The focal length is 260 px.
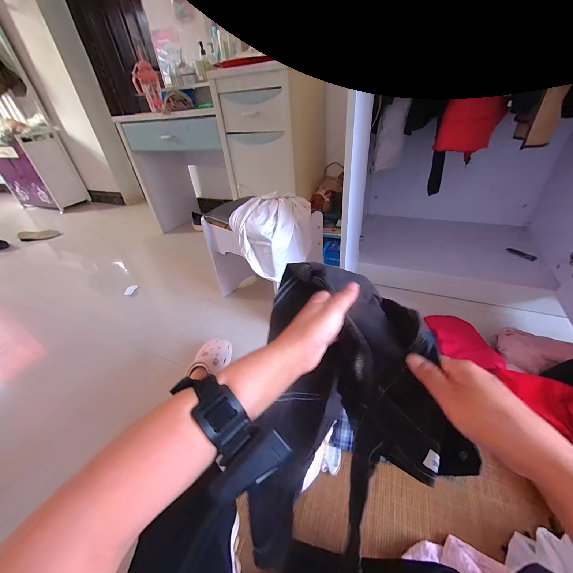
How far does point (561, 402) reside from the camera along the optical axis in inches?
23.43

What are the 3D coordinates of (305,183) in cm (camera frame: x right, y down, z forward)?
(9.3, -50.1, 126.4)

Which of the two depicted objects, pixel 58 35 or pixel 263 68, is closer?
pixel 263 68

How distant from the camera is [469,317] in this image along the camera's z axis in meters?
1.193

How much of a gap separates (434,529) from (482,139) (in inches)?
42.97

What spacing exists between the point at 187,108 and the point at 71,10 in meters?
1.257

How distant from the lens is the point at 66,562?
0.523 ft

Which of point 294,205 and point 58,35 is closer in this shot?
point 294,205

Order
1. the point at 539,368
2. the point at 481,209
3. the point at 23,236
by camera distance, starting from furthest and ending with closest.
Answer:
the point at 23,236, the point at 481,209, the point at 539,368

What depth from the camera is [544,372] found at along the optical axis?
2.236 feet

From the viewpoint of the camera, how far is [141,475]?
19.8 cm

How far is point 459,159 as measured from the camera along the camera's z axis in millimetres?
1025

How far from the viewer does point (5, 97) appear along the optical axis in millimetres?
1730

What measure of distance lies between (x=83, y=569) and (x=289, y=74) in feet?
4.041

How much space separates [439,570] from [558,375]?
58.5 centimetres

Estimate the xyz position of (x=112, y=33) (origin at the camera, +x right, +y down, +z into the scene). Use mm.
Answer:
(-1261, -1837, 1894)

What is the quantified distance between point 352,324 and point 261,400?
12.7 centimetres

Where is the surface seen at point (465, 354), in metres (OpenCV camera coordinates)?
(0.521, 0.199, 0.759)

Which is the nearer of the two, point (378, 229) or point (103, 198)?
point (378, 229)

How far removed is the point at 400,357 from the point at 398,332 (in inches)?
1.09

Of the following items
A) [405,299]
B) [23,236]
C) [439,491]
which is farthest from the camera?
[23,236]

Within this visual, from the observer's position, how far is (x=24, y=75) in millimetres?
1721

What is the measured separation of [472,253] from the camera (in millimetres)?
1200
